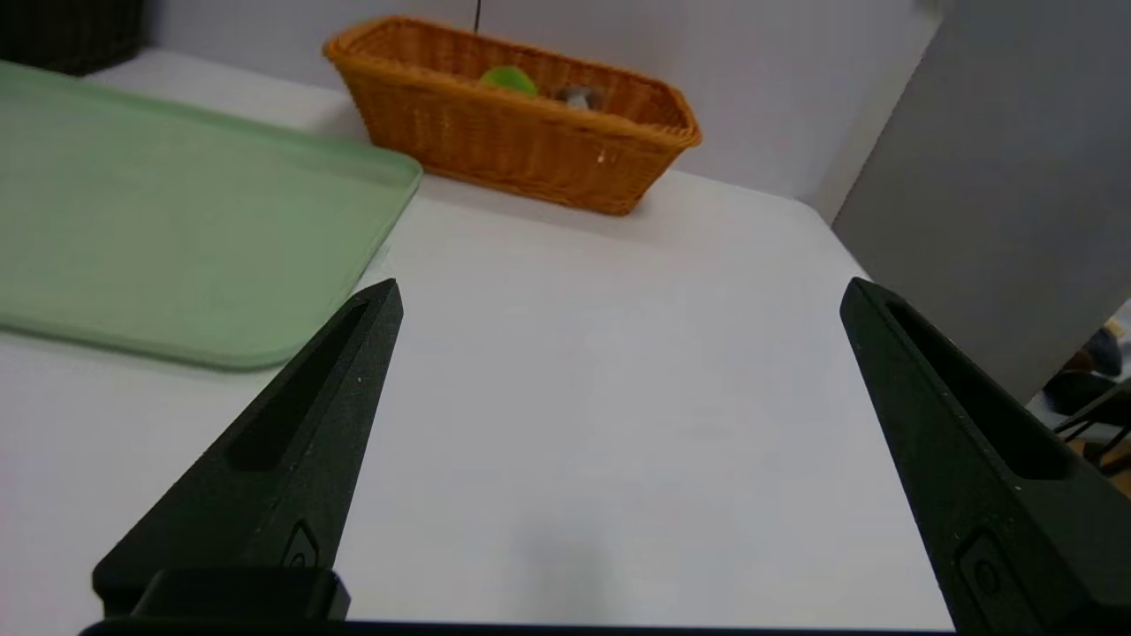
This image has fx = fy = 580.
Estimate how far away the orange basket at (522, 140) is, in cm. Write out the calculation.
Real size ≈ 25.3 cm
Edge pixels: (342, 77), (676, 156)
Apparent size = √((676 - 342)² + (156 - 77)²) = 343 px
Depth = focal length × real size / apparent size = 580 × 25.3 / 343 = 42.8 cm
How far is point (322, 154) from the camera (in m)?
0.46
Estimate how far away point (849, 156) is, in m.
0.63
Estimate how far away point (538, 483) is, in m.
0.25
